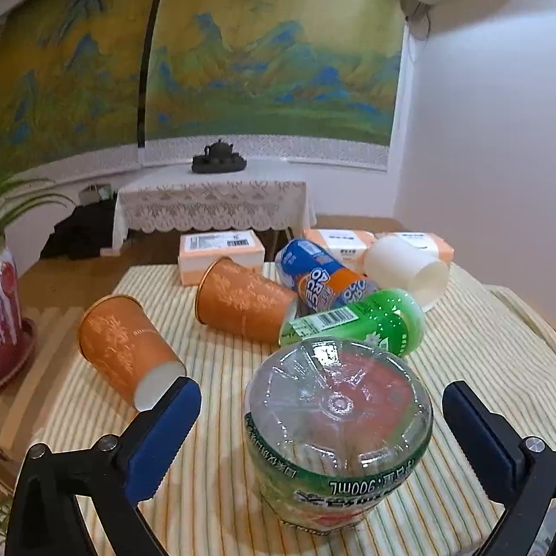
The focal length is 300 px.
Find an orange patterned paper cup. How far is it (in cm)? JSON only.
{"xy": [239, 302], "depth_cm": 25.7}
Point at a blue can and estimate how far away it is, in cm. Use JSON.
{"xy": [308, 270], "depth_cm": 31.4}
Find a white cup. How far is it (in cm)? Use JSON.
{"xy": [393, 263], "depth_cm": 35.1}
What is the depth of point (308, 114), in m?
1.469
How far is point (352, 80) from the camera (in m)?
1.391
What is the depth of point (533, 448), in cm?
6.0
